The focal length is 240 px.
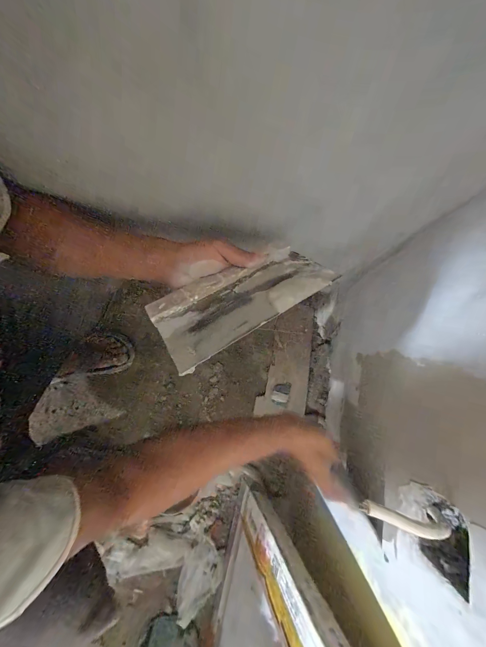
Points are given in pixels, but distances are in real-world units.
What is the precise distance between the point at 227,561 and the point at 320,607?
360 millimetres

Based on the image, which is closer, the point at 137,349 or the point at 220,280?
the point at 220,280

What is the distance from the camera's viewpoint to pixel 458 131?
0.16 meters

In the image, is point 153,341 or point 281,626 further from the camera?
point 153,341

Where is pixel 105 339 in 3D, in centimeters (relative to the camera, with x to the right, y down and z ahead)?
(-37.6, 4.5, 65.5)

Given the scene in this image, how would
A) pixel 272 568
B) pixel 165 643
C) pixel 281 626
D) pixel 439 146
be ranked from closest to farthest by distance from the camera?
pixel 439 146 < pixel 281 626 < pixel 272 568 < pixel 165 643

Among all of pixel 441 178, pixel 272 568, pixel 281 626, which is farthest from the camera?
pixel 272 568

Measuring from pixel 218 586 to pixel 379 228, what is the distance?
0.83 meters

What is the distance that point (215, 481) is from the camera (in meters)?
0.64

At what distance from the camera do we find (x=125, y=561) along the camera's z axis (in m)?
0.61

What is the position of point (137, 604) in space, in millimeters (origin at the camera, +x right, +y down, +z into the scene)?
(-264, 707, 599)

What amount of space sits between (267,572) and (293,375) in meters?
0.41

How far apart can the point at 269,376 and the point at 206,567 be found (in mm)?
493

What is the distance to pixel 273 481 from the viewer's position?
62.2 centimetres

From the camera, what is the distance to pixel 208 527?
2.052ft

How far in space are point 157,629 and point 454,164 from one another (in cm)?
103.2

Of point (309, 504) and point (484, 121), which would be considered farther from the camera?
point (309, 504)

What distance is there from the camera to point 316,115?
0.17 m

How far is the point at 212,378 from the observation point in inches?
27.33

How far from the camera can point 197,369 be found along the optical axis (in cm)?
69.6

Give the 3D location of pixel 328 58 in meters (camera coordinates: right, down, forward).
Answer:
(0.041, -0.126, 0.113)

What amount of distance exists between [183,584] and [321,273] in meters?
0.81

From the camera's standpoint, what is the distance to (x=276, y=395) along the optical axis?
0.67 metres
